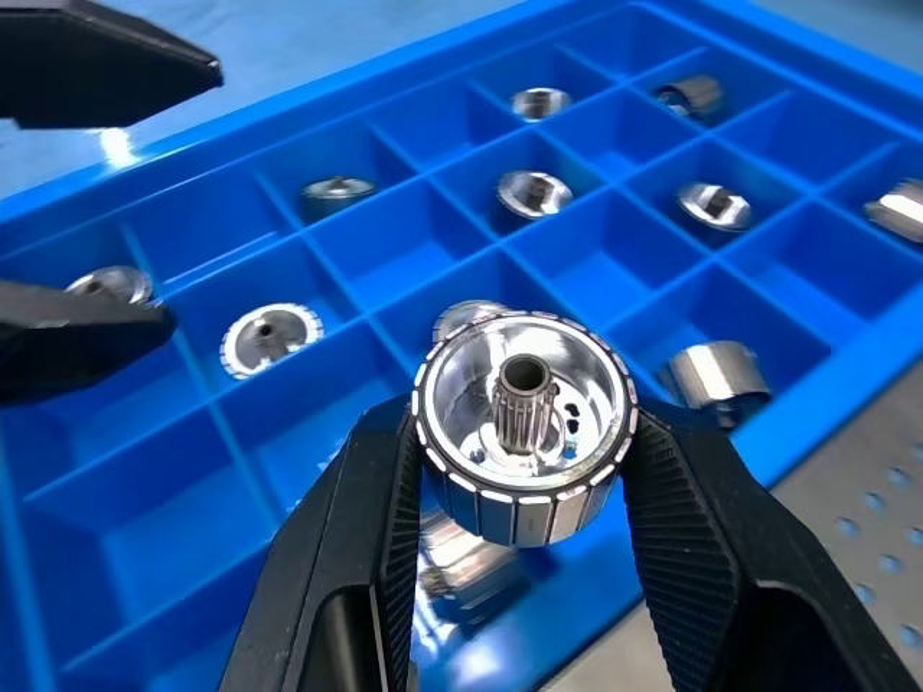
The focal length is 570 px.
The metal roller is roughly 1.3 inches across.
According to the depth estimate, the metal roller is 3.4 inches from the camera.
